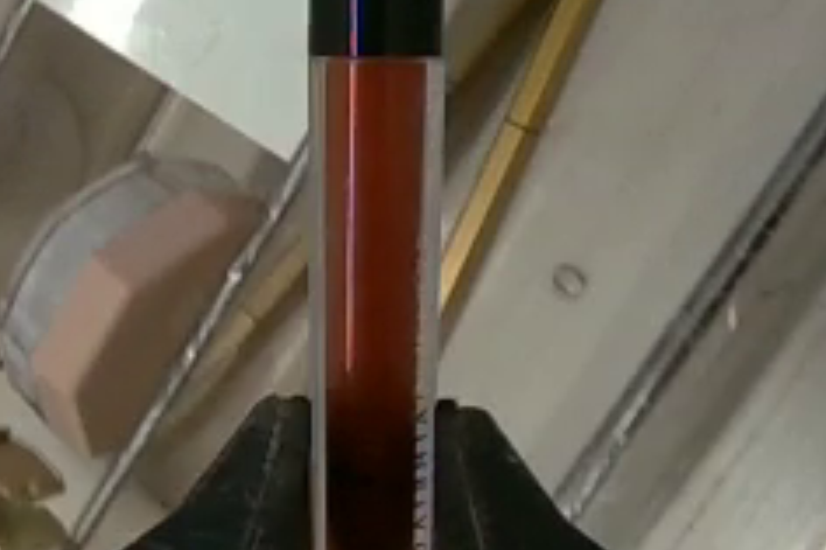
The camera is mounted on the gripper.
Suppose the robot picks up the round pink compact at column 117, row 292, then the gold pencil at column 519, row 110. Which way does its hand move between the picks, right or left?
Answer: right
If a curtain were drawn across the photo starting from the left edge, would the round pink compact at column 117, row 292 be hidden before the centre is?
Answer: yes
